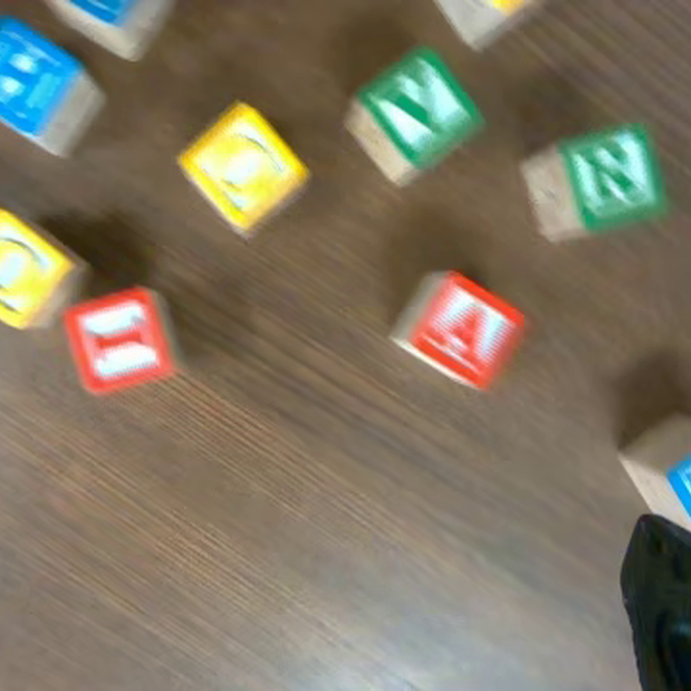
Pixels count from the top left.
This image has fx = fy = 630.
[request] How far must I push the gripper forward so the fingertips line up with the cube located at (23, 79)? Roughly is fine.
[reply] 15 cm more.
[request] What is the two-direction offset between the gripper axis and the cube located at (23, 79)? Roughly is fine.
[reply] It's 8 cm left and 6 cm up.
